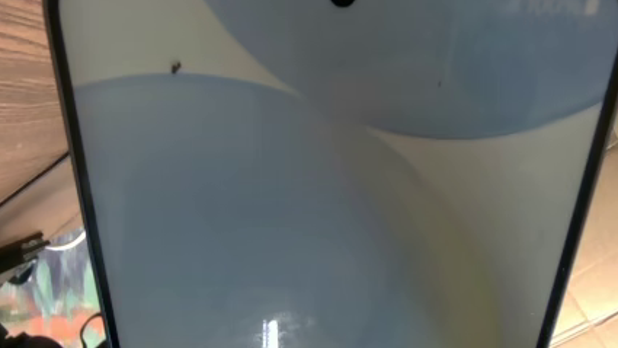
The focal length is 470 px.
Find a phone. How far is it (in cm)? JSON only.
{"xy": [339, 134], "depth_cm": 6.7}
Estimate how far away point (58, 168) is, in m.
0.434
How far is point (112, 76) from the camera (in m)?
0.064
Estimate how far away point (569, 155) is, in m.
0.067
